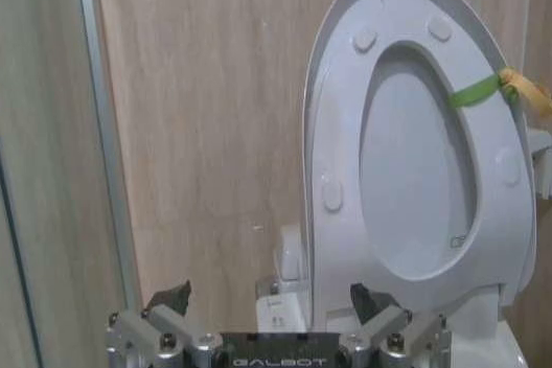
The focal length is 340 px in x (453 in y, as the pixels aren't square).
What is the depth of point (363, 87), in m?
0.569
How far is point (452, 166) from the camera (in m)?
0.618
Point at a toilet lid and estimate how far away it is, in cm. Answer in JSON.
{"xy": [418, 188], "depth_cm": 62.9}
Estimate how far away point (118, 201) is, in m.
0.864
